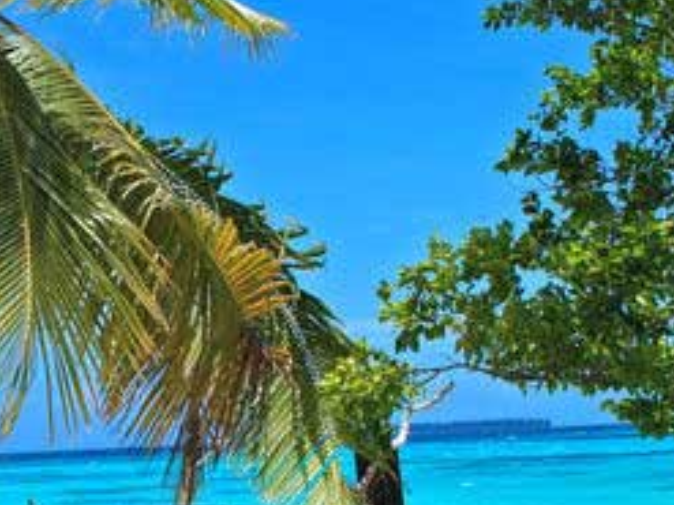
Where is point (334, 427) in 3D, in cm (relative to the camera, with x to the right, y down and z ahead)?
(-2, 85, 754)

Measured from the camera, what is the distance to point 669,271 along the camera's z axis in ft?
21.3

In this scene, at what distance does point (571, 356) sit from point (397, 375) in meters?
0.83

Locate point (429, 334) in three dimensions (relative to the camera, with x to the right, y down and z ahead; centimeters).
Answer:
(41, 37, 698)

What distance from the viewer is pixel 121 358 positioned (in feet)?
22.0

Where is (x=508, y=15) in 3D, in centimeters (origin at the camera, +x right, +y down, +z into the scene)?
(81, -113, 764)

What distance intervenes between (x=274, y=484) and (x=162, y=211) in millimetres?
1461

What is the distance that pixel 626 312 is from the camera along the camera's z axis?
6549mm

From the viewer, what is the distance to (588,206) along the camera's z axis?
7.20 m

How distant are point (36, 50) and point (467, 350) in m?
2.50

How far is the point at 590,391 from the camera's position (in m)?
6.96

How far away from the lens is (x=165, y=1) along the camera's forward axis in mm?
8347

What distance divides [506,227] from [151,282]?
1606 mm

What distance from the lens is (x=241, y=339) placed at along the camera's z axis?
6.96 m

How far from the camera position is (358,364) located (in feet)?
23.7

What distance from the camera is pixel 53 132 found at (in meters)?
6.50

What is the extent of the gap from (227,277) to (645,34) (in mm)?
2239

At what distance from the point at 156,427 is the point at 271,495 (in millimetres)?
861

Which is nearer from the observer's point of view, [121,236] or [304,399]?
[121,236]
